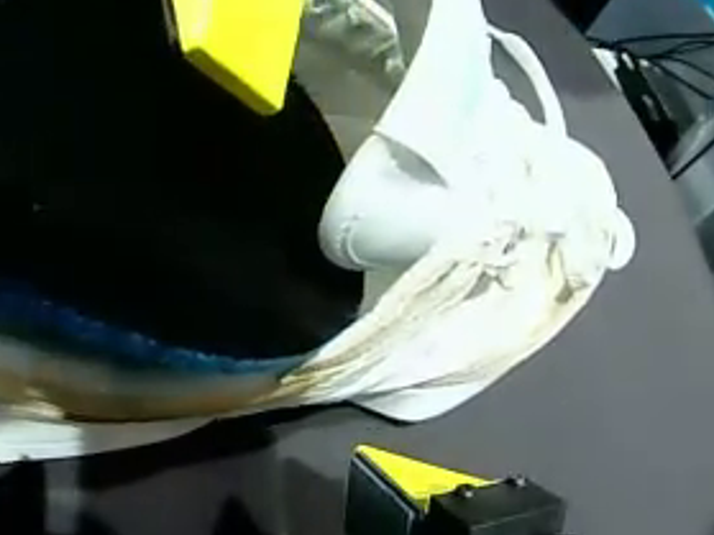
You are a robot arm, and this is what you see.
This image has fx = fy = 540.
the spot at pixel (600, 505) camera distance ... 231 mm.
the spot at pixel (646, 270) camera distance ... 311 mm.
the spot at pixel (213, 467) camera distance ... 174 mm.
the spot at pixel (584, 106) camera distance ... 359 mm.
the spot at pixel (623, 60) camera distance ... 884 mm.
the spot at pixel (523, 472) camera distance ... 221 mm.
